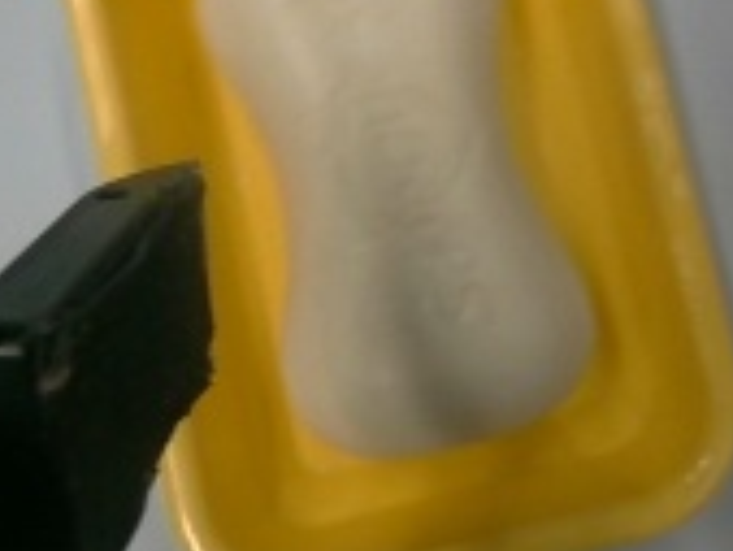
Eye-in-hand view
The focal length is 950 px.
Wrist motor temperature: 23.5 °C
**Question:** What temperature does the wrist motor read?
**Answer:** 23.5 °C

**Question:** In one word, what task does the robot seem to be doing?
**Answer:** Picking

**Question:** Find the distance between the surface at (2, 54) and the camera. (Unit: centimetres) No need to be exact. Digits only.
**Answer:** 19

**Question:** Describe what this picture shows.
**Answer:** A pale, smooth object with a narrower middle and faint raised marks lies in a yellow tray on a grey surface, with a dark gripper finger at the left.

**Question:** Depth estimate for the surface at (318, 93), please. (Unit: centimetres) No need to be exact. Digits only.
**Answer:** 14

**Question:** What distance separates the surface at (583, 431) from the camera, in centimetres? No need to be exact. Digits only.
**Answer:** 17

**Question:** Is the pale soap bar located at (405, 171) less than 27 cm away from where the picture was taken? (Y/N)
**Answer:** Y

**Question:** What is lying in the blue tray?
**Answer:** The tray is yellow, not blue; a pale, smooth object lies in it.

